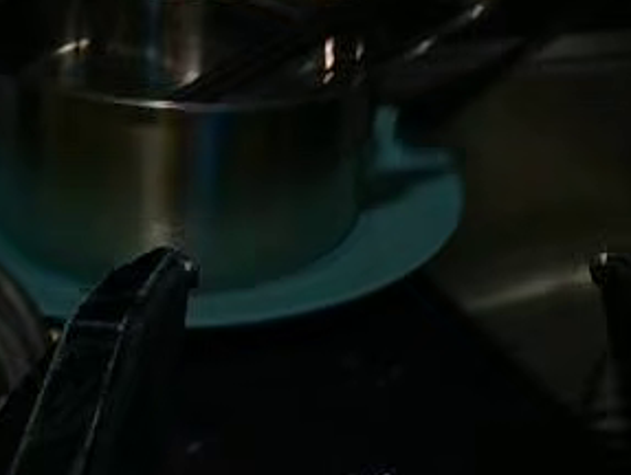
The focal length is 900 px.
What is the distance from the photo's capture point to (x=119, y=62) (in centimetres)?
35.2

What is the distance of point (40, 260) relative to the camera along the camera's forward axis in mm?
294

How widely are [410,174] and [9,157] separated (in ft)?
0.503

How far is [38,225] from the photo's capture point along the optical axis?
0.288 metres

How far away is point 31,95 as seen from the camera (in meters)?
0.266

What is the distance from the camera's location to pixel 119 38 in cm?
35.3

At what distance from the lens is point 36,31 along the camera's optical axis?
0.329 meters

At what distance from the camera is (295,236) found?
30.3 cm

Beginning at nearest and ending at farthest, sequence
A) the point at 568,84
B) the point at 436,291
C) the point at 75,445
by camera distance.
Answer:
the point at 75,445 → the point at 436,291 → the point at 568,84

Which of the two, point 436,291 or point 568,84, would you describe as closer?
point 436,291

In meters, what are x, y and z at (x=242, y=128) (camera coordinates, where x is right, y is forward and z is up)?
(-0.022, 0.273, 0.034)

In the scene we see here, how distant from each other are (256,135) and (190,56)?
9.9 cm

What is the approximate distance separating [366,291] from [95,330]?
198 mm

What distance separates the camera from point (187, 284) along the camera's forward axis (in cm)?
10.9

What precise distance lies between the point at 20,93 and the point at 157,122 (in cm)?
4.3

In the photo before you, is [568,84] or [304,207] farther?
[568,84]

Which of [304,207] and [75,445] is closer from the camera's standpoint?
[75,445]

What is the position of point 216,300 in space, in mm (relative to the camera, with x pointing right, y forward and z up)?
(-31, 288, -20)

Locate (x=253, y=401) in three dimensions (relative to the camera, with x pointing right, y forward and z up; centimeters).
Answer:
(-1.7, 25.9, -4.6)

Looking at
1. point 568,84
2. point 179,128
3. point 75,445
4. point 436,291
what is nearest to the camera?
point 75,445

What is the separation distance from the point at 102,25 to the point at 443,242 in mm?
161

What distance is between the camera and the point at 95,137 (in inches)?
10.52

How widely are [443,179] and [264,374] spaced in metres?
0.120
